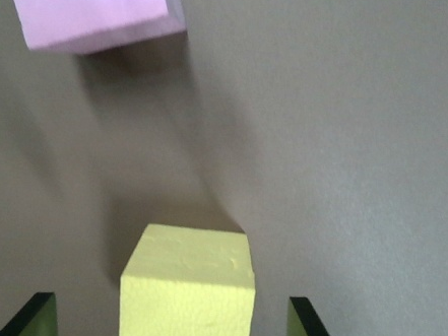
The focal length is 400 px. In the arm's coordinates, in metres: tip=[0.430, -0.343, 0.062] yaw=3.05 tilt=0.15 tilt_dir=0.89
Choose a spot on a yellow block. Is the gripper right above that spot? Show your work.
Yellow block: at (186, 311)
Going straight down, the gripper lands at: (175, 305)
Gap right in the image ~ 0.005 m
Gap up in the image ~ -0.003 m
Image right, in the arm's axes = (cos(yaw), sin(yaw)) = (cos(3.05), sin(3.05)) = (-0.996, 0.091)
Image up, in the arm's axes = (-sin(yaw), cos(yaw)) = (-0.091, -0.996)
Move = gap right * image right + gap up * image up = 0.005 * (-0.996, 0.091) + (-0.003) * (-0.091, -0.996) = (-0.005, 0.003) m
New position = tip + move = (0.430, -0.343) + (-0.005, 0.003) = (0.425, -0.340) m
Distance to move = sqrt((-0.005)**2 + 0.003**2) = 0.006 m
Lined up (within 0.02 m)? 0.006 < 0.02, so yes
